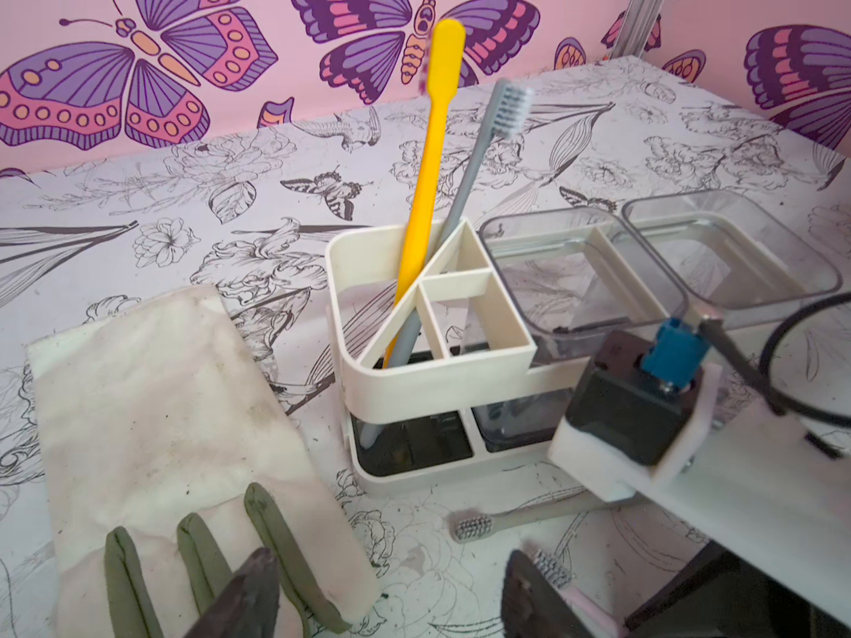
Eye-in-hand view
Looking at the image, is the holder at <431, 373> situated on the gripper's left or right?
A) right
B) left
A
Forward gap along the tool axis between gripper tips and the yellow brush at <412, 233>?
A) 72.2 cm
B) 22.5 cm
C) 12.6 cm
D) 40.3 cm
C
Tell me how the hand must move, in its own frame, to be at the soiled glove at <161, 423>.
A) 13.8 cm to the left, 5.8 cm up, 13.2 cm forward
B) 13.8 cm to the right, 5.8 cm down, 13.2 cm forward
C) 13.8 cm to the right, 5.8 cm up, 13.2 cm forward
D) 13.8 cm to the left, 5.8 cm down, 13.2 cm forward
D
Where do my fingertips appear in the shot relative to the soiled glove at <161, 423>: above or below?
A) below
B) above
A
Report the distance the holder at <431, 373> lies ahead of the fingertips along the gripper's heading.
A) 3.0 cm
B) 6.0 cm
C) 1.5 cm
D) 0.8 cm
B
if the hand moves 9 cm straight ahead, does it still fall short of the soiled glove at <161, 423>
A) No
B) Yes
B
